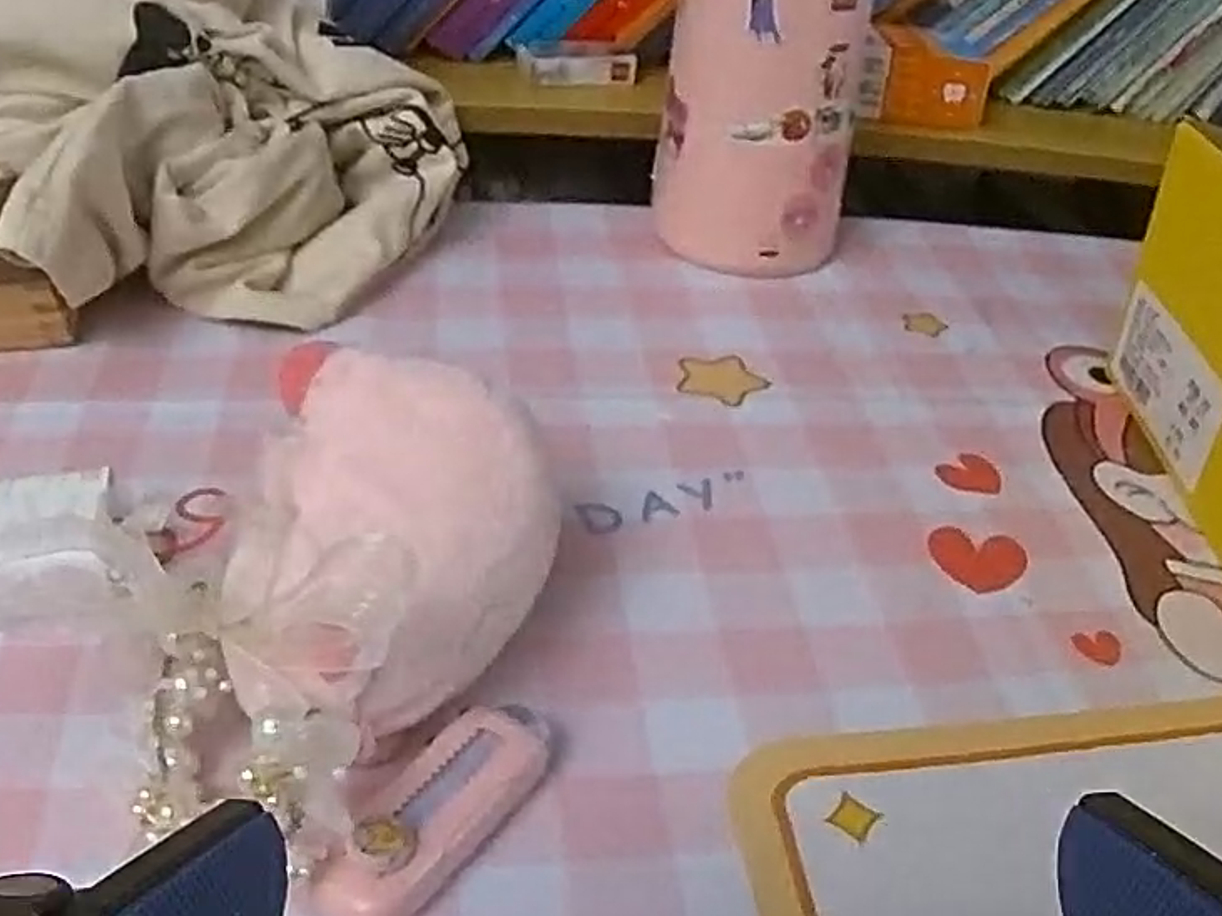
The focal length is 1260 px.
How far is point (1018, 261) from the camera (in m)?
0.601
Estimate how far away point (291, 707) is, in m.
0.266
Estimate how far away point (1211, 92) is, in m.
0.703
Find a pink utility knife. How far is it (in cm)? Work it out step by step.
Position in the image: (438, 819)
Opposite edges: (384, 773), (474, 859)
Size in pixels = sqrt((474 - 384)^2 + (859 - 773)^2) = 124 px
True size: about 3.0 cm
Distance from the camera = focal length * true size / size in pixels = 1260 * 3.0 / 124 = 30.5 cm
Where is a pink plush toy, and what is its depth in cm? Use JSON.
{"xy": [407, 525], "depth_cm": 29.5}
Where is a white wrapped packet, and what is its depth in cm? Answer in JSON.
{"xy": [30, 542], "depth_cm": 32.2}
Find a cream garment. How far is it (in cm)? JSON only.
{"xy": [157, 72], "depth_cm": 42.8}
